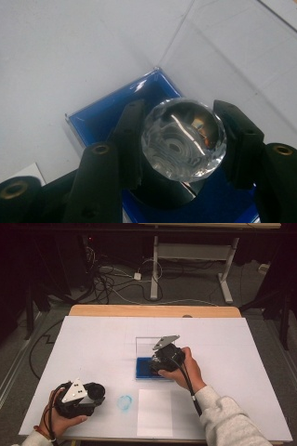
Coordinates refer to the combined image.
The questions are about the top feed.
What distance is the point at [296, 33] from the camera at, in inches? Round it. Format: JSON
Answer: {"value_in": 9}
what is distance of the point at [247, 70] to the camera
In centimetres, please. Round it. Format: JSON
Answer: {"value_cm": 20}
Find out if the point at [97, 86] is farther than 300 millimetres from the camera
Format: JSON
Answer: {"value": false}
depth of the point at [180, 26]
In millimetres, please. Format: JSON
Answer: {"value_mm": 221}
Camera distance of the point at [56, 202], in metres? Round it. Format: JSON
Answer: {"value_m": 0.06}
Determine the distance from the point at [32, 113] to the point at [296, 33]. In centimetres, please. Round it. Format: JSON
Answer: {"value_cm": 29}
